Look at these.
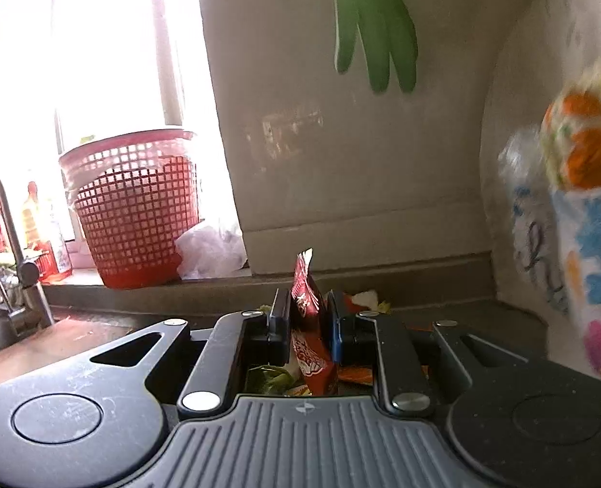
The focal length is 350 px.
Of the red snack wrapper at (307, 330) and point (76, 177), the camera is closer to the red snack wrapper at (307, 330).
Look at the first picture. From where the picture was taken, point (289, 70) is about 375 millimetres away.
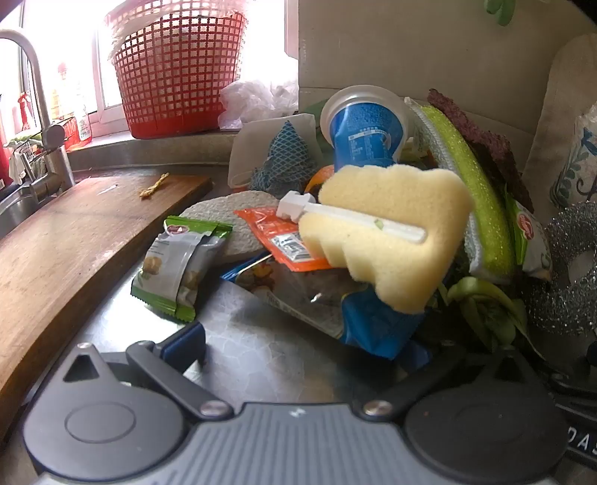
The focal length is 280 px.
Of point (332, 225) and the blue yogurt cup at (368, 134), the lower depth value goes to point (332, 225).
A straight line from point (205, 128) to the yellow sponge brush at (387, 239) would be 349 millimetres long.
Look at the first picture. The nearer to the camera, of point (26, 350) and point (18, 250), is point (26, 350).
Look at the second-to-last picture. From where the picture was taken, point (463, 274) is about 361 millimetres away.
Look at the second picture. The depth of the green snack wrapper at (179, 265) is 143 millimetres.
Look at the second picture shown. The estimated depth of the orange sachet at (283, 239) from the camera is 121 millimetres.
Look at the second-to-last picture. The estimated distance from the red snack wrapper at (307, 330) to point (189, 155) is 431 millimetres.
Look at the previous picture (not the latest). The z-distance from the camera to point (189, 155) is 488 millimetres.
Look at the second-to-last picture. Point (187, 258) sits 486 millimetres from the camera.
